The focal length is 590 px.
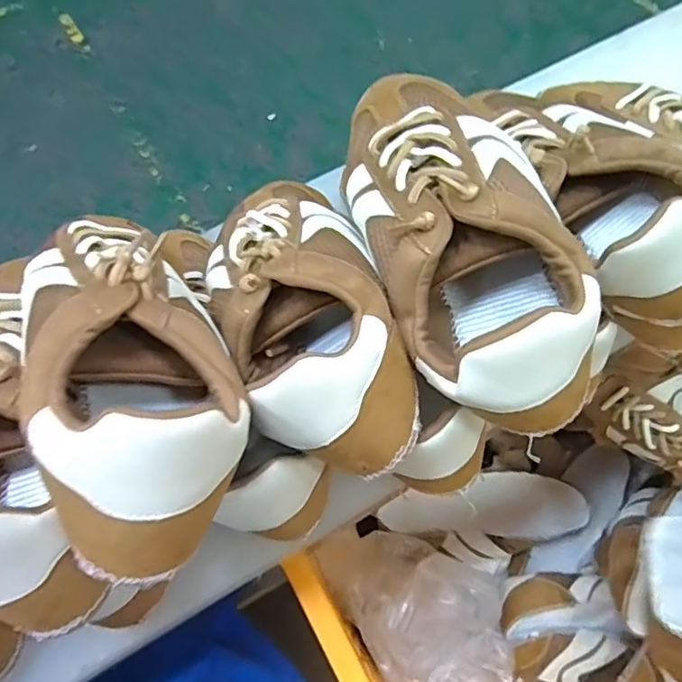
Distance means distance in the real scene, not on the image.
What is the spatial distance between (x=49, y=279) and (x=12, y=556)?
0.420ft

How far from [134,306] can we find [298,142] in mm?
357

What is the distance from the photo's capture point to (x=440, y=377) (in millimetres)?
277

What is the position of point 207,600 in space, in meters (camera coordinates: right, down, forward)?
(-0.082, 0.159, 0.359)

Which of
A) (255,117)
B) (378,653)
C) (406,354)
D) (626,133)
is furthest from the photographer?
(255,117)

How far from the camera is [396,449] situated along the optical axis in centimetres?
28.8

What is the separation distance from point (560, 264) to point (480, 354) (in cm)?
6.5

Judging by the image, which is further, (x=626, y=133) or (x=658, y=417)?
(x=658, y=417)

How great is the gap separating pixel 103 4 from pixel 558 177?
576 millimetres

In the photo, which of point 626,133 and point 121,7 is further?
point 121,7

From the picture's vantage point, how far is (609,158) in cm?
33.7

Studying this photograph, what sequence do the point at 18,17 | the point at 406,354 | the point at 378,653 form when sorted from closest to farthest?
1. the point at 406,354
2. the point at 378,653
3. the point at 18,17

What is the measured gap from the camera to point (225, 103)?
0.589 metres

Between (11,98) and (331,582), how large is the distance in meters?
0.580

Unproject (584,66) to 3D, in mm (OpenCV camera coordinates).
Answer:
(221, -249, 532)

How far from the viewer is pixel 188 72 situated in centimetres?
60.9

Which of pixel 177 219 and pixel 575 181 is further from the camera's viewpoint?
pixel 177 219

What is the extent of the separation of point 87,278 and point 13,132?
0.405 meters

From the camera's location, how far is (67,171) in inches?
21.79

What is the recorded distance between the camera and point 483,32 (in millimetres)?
619

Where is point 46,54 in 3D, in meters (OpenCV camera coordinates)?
(-0.314, -0.305, 0.625)

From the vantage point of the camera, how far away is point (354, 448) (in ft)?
0.919

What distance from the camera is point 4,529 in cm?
23.6
